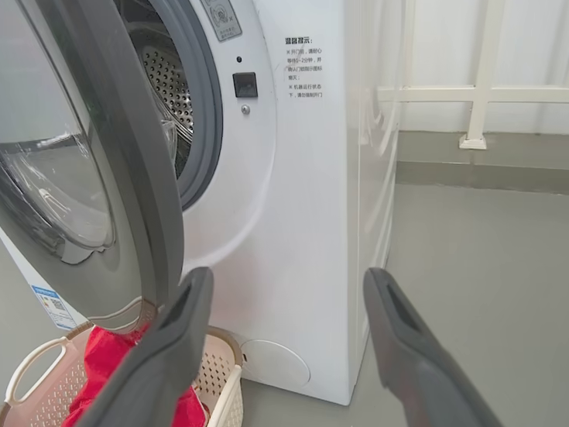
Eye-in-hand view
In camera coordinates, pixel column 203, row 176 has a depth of 40 cm.
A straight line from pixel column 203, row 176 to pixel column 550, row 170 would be 87 cm long.
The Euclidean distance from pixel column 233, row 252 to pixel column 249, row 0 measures 24 cm.
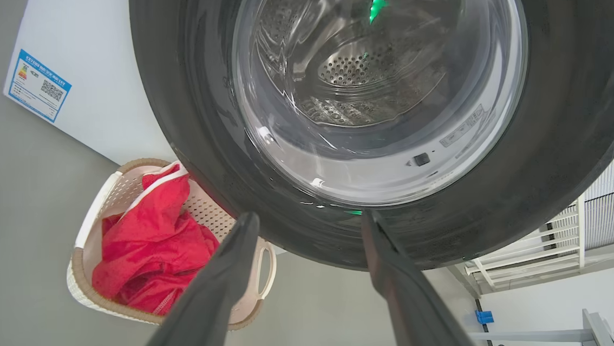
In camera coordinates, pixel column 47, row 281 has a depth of 34 cm.
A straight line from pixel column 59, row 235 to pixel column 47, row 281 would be 6 cm long.
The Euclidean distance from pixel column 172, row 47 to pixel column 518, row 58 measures 34 cm.
